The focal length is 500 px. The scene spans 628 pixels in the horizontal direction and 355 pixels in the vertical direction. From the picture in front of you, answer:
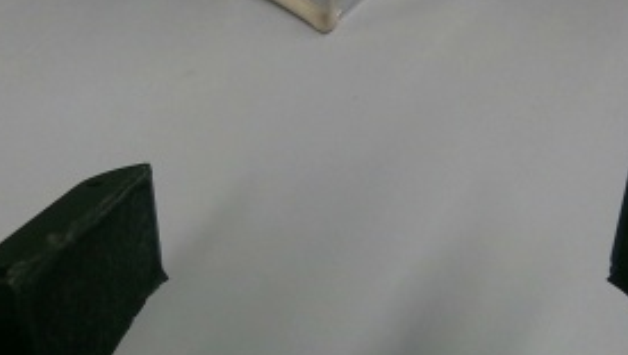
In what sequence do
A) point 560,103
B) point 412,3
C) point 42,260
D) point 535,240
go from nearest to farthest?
point 42,260 < point 535,240 < point 560,103 < point 412,3

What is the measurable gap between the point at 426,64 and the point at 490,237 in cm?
9.5

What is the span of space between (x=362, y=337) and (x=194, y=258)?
7.0cm

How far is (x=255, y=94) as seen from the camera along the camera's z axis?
23.4 cm

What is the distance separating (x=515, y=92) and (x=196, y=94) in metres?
0.15

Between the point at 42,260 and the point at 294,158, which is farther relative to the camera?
the point at 294,158

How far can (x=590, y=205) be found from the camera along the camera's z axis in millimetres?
207

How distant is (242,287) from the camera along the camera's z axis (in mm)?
189

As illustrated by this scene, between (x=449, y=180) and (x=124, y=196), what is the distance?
6.29 inches

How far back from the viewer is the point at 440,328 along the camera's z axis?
7.16 inches

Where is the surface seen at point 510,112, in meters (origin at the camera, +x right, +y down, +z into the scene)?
(0.095, -0.031, 0.232)

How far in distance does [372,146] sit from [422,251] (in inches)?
2.07

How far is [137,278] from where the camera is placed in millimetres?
85

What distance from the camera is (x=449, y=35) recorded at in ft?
0.84

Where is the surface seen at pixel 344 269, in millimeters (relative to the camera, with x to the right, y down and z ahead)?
(12, 35, 193)

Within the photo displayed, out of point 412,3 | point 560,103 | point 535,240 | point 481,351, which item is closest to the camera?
point 481,351

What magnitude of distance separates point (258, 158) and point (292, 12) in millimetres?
93

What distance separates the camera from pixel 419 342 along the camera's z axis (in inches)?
7.06

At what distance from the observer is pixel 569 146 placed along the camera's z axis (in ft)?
0.73

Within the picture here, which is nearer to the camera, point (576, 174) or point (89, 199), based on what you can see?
point (89, 199)

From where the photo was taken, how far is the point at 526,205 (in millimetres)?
207

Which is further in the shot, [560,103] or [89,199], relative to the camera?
[560,103]

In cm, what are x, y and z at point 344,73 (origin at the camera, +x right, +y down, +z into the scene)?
(1.6, -5.1, 24.2)
